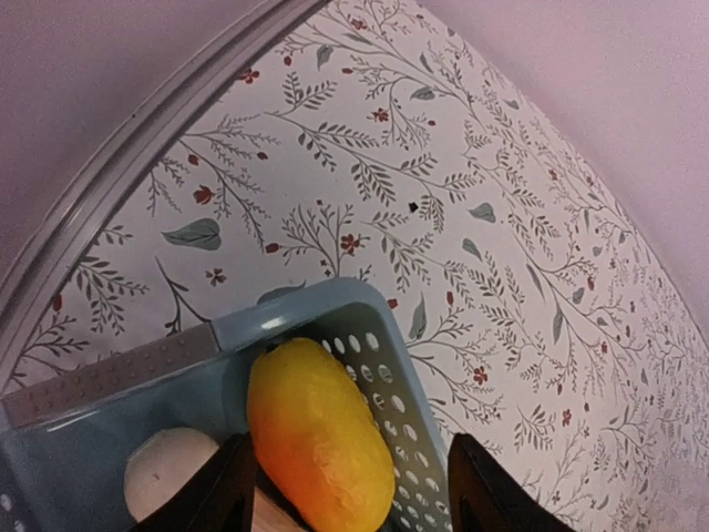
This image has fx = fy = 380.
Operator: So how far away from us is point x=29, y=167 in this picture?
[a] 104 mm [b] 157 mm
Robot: [b] 157 mm
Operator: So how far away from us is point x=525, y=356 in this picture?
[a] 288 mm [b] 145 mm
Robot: [a] 288 mm
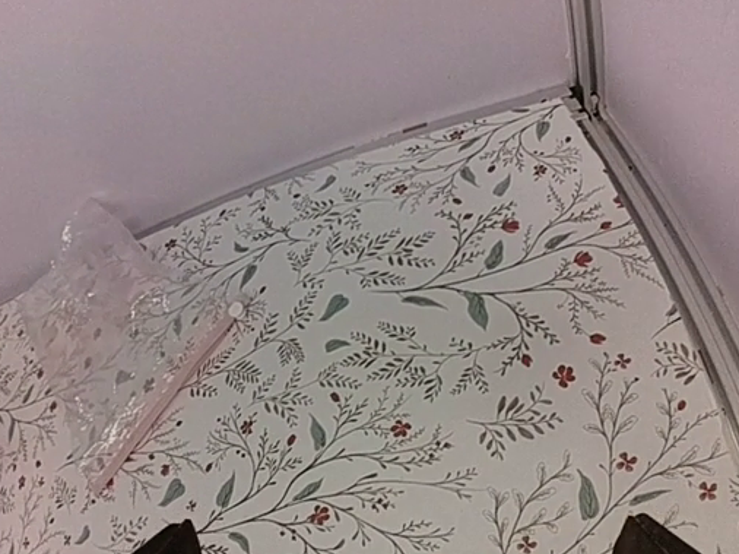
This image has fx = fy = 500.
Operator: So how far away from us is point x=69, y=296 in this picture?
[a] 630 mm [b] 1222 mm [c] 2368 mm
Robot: [a] 630 mm
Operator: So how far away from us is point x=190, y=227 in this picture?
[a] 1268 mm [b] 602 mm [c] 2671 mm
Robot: [b] 602 mm
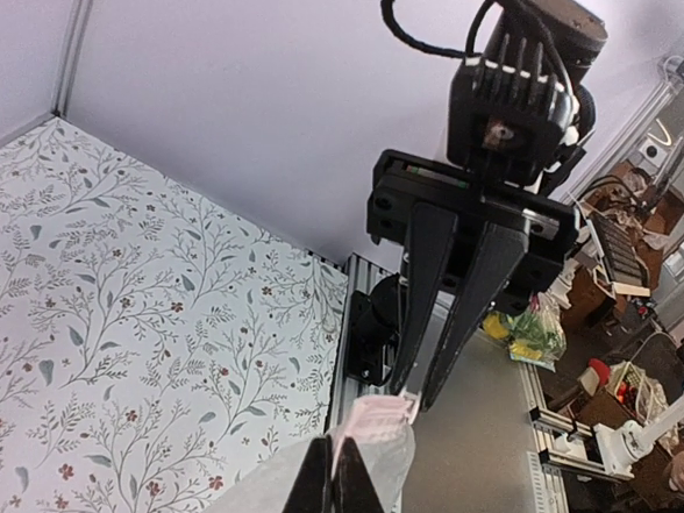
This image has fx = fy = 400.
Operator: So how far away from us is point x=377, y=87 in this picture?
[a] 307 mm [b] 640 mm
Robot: [b] 640 mm
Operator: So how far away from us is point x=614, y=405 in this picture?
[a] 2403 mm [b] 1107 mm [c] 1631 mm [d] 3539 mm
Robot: [b] 1107 mm
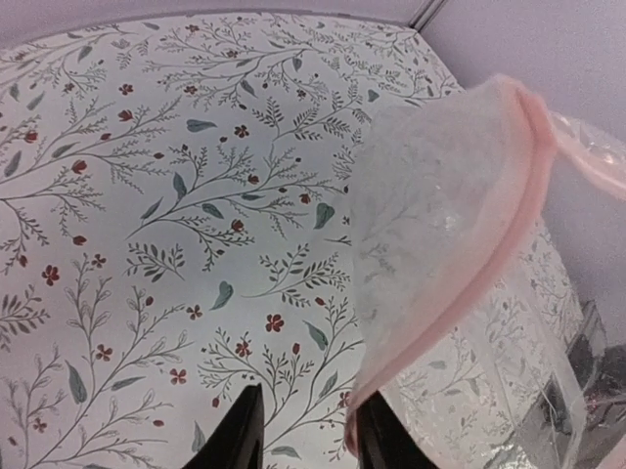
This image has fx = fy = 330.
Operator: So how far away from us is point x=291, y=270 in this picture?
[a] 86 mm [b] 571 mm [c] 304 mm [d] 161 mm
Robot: [c] 304 mm
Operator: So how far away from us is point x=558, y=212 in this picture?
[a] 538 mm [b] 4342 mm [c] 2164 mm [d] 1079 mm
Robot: [a] 538 mm
